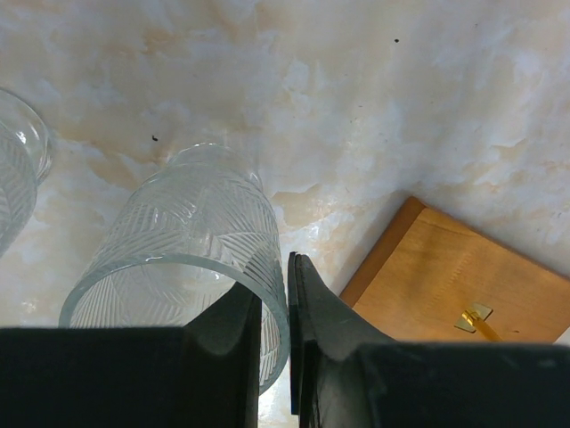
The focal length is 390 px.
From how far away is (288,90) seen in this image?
0.691 feet

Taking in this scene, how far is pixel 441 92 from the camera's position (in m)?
0.232

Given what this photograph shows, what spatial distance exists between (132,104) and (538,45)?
9.45 inches

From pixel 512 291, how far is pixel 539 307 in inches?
1.55

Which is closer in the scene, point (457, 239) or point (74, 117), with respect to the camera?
point (74, 117)

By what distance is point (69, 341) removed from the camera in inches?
1.31

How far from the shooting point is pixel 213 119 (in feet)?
0.684

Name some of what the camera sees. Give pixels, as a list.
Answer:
- clear glass (191, 241)

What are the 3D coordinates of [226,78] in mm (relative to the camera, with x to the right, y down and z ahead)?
(-31, -71, 200)

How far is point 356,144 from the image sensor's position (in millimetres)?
235

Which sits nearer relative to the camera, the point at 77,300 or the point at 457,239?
the point at 77,300

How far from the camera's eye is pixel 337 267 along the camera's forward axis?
274 mm

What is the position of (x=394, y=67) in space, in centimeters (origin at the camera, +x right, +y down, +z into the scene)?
(6.2, -8.3, 21.9)

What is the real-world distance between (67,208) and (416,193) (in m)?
0.216

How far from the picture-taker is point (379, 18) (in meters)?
0.205

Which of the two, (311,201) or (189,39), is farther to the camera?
(311,201)

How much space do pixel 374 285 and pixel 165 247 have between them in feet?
0.628

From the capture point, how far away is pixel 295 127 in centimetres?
22.1
